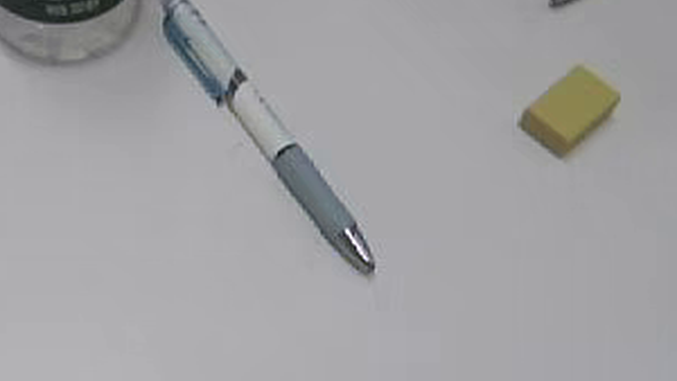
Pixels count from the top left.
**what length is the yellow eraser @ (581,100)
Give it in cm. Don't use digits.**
three centimetres

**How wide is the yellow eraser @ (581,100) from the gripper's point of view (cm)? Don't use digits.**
two centimetres

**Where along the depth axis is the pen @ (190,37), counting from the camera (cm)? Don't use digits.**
forty-three centimetres

